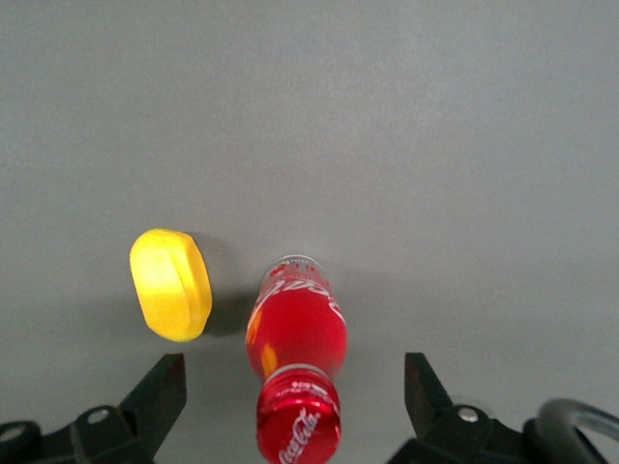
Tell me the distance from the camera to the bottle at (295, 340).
The camera is 6 in from the bottle at (295, 340).

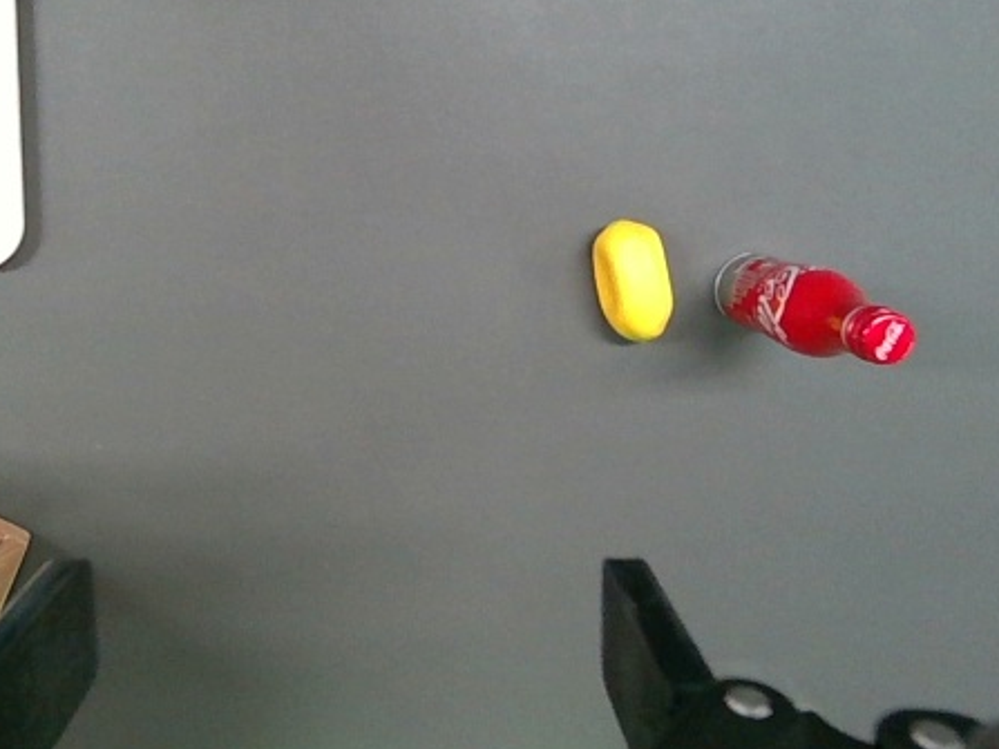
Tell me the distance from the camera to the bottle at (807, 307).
The camera is 18 in from the bottle at (807, 307).

